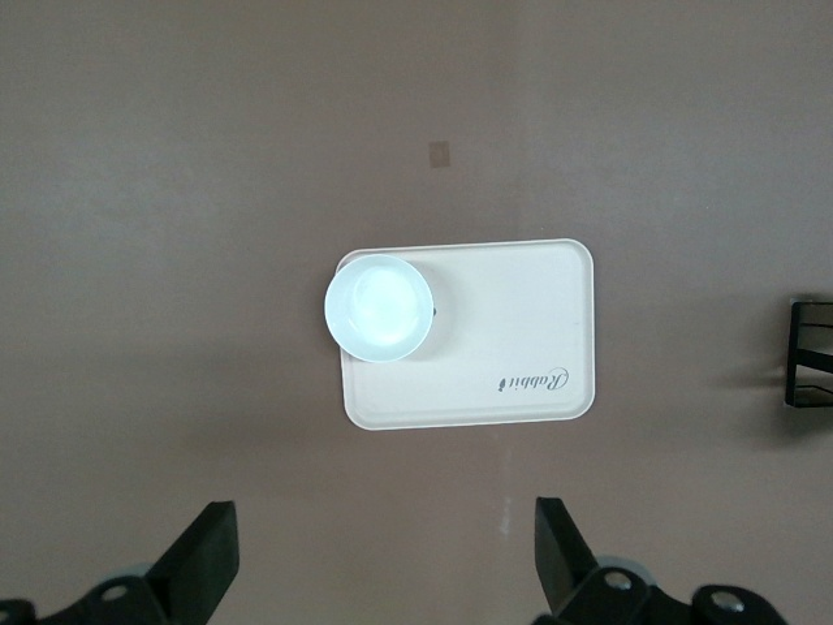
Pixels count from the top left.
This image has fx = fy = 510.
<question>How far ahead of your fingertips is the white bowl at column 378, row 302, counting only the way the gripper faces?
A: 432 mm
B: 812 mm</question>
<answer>A</answer>
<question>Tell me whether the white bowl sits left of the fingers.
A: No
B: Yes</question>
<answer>B</answer>
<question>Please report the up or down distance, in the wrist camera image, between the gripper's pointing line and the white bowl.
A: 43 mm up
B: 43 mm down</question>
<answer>A</answer>
